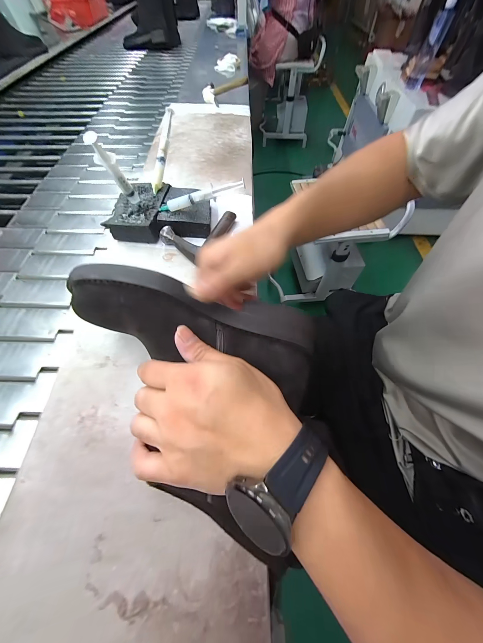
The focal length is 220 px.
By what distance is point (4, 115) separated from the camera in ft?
2.699

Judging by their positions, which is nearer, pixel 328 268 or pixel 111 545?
pixel 111 545

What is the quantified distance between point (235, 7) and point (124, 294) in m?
2.614

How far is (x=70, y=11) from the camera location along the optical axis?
1.387 metres

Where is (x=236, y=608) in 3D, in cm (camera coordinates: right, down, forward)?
(-0.4, 23.0, 17.8)

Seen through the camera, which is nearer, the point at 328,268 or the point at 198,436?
the point at 198,436

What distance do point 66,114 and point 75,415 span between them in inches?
44.73

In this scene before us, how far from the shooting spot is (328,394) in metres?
0.365

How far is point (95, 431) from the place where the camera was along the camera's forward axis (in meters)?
0.243

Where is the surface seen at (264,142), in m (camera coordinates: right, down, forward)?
(0.205, -1.579, 1.964)

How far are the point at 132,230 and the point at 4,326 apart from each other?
26.4 cm

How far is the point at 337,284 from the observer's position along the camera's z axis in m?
1.074

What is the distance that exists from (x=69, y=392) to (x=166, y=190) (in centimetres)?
36.1

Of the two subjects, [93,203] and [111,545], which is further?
[93,203]

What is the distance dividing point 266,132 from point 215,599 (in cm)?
267.1

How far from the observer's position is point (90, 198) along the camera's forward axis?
0.555m

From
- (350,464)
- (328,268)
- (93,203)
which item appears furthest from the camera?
(328,268)

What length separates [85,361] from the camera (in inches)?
11.07

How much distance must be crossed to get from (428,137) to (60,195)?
73.0 cm

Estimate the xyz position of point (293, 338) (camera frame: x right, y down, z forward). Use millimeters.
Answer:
(52, 17, 223)

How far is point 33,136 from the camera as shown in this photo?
733 millimetres

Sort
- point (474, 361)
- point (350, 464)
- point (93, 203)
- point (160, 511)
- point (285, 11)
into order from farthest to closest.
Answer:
point (285, 11) → point (93, 203) → point (350, 464) → point (160, 511) → point (474, 361)

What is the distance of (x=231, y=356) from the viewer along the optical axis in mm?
192
